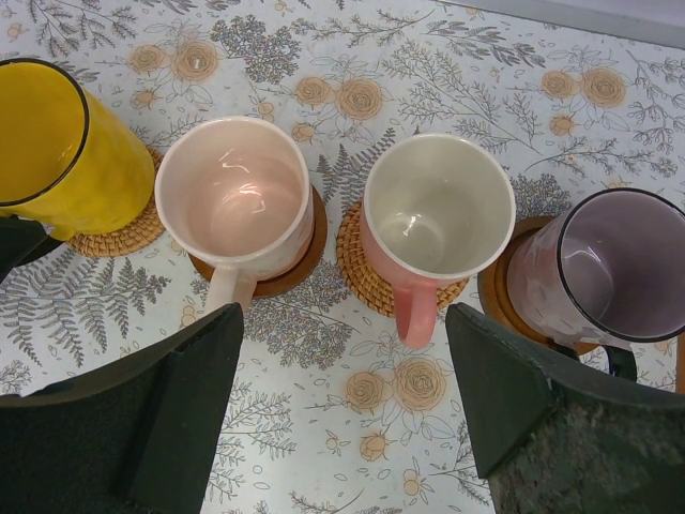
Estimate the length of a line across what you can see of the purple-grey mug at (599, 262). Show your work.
Actual size ≈ 8.3 cm
Opposite edges: (566, 212), (653, 342)
Apparent size = sqrt((653 - 566)^2 + (342 - 212)^2) = 156 px
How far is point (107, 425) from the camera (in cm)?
6.7
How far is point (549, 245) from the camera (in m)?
0.247
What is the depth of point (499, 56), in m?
0.368
